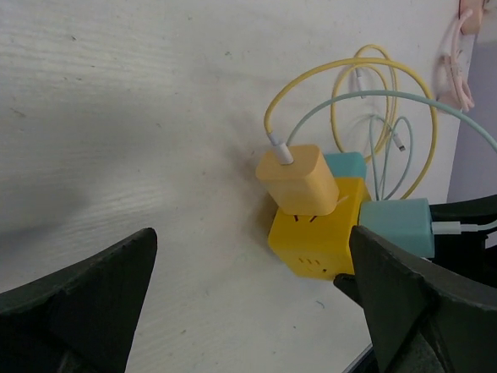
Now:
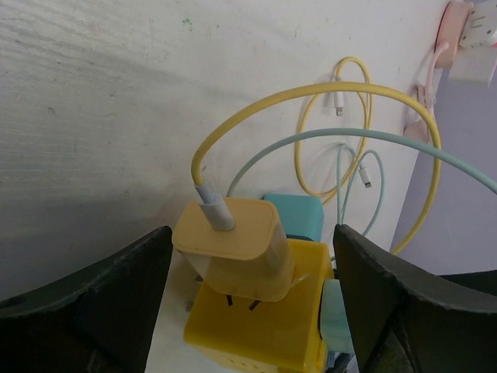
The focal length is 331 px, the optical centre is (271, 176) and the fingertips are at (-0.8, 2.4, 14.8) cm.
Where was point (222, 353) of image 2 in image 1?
[294, 252]
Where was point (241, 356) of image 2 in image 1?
[306, 251]
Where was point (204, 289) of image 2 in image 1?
[279, 213]
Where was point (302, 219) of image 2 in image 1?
[347, 167]
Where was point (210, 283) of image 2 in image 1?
[282, 207]
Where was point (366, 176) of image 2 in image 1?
[399, 140]
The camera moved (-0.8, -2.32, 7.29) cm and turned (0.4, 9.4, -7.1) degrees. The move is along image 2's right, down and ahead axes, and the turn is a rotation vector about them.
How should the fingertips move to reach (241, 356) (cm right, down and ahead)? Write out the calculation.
Same point in image 1: (306, 251)
Lens distortion: small
Without the rotation = (306, 251) rotated by (-0.4, -9.4, 7.1) degrees = (242, 254)
Shift in y = 254 - 356 = -102 px
Pixels from centre = 254 - 176 = 78 px
Depth = (focal length · move down - pixels from centre · move ahead) / shift = (331 · (-2.32) - 78 · 7.29) / (-102) = (-767.92 - 568.62) / (-102) = -1336.54 / (-102) = 13.1 cm
Right of the camera = (x - centre x) · depth / focal length = (241 - 271) · 13.1 / 331 = -1.2 cm
Down from the camera = (y - centre y) · depth / focal length = (356 - 176) · 13.1 / 331 = 7.1 cm
Offset = (right, down, depth) - fingertips = (-1.2, 7.1, 13.1) - (-0.8, 2.4, 14.8) = (-0.4, 4.7, -1.7) cm
Between the fingers? no
